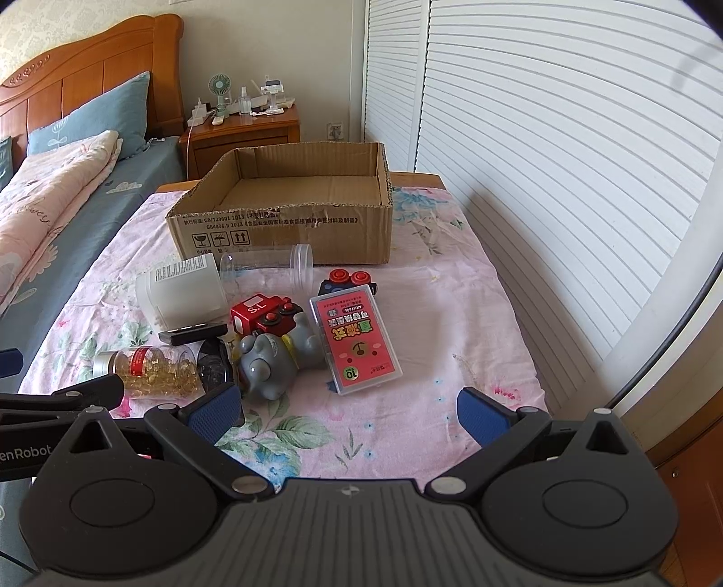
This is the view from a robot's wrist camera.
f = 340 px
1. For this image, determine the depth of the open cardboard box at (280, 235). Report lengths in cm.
roughly 35.3 centimetres
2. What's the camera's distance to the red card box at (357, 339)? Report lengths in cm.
roughly 28.3 centimetres
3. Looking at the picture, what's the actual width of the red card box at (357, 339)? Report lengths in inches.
roughly 2.1 inches
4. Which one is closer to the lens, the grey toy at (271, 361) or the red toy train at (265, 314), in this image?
the grey toy
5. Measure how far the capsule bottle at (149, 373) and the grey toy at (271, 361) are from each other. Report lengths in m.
roughly 0.104 metres
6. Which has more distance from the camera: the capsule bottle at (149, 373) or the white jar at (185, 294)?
the white jar
